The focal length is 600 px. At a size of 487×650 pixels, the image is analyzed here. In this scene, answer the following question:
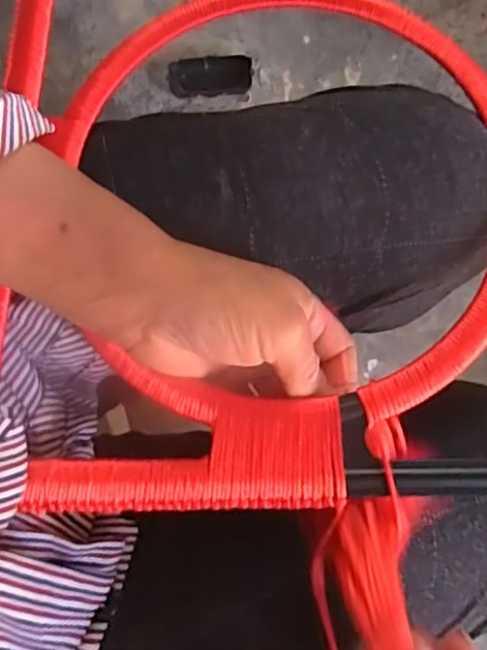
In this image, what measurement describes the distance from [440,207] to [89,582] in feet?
0.84

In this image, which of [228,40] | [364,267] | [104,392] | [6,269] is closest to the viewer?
[6,269]

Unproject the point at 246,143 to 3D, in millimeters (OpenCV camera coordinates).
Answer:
(2, -100, 318)

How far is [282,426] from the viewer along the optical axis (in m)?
0.31

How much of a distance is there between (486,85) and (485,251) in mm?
99

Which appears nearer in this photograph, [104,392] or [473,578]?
[473,578]

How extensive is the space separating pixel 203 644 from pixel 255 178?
9.13 inches

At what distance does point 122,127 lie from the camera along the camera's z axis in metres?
0.35

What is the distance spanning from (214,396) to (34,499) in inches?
3.75

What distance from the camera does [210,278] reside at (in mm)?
276

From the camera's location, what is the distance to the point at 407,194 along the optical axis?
0.31 m

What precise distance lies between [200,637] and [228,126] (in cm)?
26.0

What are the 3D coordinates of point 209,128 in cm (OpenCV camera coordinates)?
(-1.9, -11.1, 32.6)

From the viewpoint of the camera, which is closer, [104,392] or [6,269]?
[6,269]

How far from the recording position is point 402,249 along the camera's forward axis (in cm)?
32.3

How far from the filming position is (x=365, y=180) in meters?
0.31

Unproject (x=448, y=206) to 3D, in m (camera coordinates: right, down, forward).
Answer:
(0.112, -0.065, 0.316)

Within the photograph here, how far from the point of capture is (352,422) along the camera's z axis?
309mm

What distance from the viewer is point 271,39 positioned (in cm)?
75.7

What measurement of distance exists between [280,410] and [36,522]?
0.12 metres

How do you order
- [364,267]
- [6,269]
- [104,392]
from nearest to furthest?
[6,269]
[364,267]
[104,392]

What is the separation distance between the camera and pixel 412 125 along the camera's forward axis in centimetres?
31.7

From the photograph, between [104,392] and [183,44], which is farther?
[183,44]
